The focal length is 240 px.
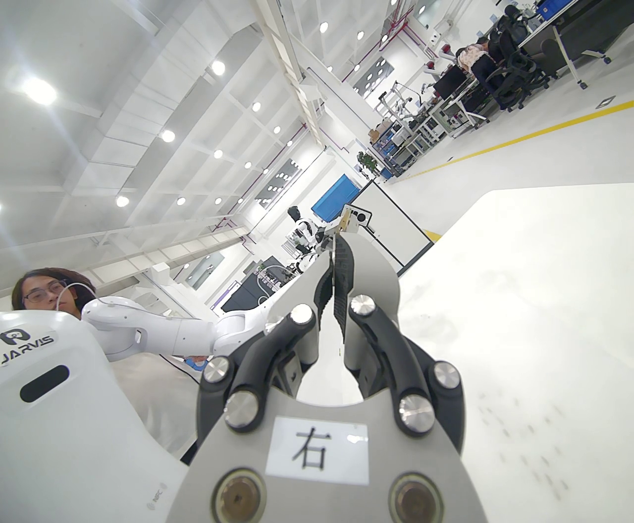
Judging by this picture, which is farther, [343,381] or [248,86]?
[248,86]

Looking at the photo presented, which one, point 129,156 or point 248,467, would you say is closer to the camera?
point 248,467

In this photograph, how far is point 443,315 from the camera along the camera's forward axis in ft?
1.345

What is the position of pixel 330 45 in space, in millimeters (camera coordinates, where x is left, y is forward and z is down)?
(-220, 4482, -3943)

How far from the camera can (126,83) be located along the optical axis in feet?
7.830

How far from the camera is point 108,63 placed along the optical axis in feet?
7.055

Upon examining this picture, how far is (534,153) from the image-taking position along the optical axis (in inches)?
73.98

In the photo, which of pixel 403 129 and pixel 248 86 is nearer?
pixel 248 86

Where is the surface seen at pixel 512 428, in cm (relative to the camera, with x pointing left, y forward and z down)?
(-18.9, 21.3, 17.7)

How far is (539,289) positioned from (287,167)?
6.214 metres

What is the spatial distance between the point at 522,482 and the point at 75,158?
4.051 m

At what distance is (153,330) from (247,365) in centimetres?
63.0

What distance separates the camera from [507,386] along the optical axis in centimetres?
24.5

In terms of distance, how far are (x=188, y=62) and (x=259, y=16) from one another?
108.0 centimetres

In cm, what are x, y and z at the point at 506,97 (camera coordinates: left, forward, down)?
(-249.3, 300.1, -199.3)

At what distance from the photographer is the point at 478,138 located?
10.878ft

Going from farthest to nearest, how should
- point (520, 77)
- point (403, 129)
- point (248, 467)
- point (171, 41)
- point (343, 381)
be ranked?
point (403, 129), point (520, 77), point (171, 41), point (343, 381), point (248, 467)

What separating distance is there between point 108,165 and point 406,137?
5.417 m

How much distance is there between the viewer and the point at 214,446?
0.170 feet

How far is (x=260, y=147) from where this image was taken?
552.5 centimetres

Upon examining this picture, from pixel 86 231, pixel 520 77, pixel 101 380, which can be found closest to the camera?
pixel 101 380

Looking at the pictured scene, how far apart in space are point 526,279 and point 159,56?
3.521 meters

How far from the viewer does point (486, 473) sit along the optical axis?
20.2cm
